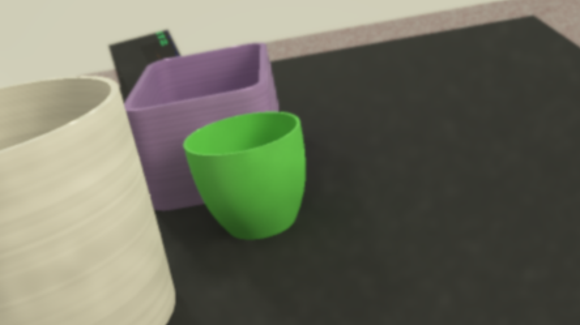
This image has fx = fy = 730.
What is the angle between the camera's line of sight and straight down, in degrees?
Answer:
69 degrees
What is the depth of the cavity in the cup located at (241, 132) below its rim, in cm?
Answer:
3.7 cm
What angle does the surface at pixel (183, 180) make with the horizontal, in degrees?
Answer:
90 degrees
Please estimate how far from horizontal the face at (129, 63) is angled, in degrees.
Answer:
45 degrees
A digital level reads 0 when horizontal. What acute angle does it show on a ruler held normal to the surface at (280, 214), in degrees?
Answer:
22 degrees
